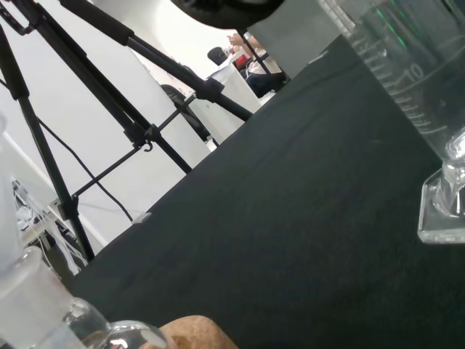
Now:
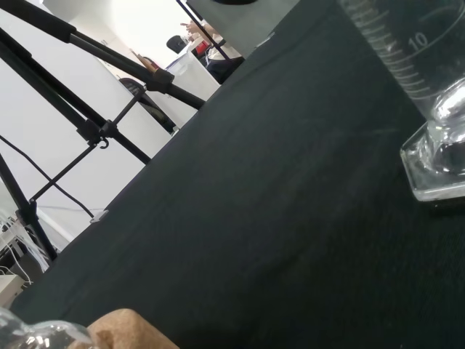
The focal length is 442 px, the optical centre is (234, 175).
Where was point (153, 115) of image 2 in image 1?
[190, 123]
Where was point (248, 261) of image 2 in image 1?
[321, 281]
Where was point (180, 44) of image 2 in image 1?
[221, 56]
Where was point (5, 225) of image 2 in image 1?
[37, 217]
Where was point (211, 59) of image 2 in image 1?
[251, 73]
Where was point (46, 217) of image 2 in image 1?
[80, 214]
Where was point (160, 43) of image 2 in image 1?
[202, 54]
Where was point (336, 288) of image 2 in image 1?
[434, 320]
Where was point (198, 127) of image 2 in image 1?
[247, 139]
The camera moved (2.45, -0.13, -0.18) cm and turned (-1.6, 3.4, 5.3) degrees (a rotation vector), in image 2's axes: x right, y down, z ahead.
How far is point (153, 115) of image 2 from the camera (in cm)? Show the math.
Match in image 1: (190, 123)
Lens distortion: small
Corrected for the turn = (190, 123) rotated by (1.6, -3.4, -5.3) degrees = (158, 116)
Shift in x = 158 - 153 = 5 px, too small to triangulate
Depth by eye ≈ 304.7 cm
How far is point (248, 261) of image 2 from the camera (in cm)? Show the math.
Match in image 1: (321, 281)
Lens distortion: small
Corrected for the turn = (321, 281) rotated by (1.6, -3.4, -5.3) degrees = (302, 260)
Shift in x = 302 - 248 = 54 px
Pixels from centre = 302 - 234 = 68 px
Depth = (focal length * move right - pixels from centre * move ahead) / shift = (442 * 2.45 - 68 * (-0.18)) / 54 = (1082.9 - (-12.24)) / 54 = 1095.14 / 54 = 20.3 cm
